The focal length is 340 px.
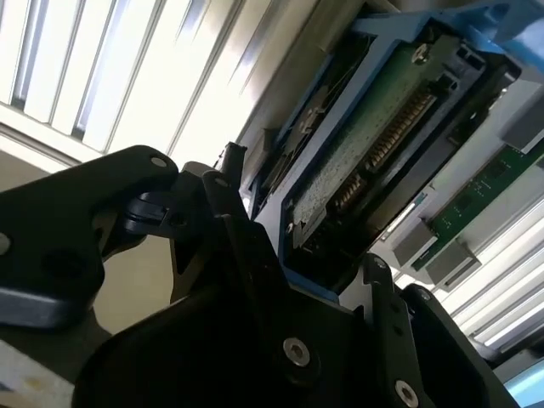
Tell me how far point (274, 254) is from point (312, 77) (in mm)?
160

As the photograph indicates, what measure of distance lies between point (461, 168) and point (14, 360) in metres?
0.260

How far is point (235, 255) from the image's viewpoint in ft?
0.260

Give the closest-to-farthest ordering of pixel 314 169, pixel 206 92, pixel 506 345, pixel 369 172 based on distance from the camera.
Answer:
pixel 369 172 → pixel 314 169 → pixel 206 92 → pixel 506 345

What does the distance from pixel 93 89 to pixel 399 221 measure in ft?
0.774

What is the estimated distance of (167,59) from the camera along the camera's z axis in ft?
0.691

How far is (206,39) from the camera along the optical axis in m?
0.204

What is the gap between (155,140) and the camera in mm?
238

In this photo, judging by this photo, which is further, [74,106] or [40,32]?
[74,106]

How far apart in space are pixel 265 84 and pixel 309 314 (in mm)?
172

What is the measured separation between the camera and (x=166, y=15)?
0.650 ft

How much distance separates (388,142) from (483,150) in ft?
0.550

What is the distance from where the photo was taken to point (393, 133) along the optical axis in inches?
4.12

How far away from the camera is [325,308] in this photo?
0.088 meters

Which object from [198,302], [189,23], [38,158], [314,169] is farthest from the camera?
[38,158]

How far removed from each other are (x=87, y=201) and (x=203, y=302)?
35mm

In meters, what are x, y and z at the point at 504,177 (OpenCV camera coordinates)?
(0.153, -0.020, 0.219)

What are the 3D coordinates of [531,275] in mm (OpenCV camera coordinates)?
(233, 62, 298)

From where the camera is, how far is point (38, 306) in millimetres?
54

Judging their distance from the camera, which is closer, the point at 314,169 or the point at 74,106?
the point at 314,169

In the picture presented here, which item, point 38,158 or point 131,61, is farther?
point 38,158

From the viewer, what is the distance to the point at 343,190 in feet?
0.382

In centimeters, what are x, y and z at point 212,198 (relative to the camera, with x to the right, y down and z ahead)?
(-1.8, -0.3, 10.1)
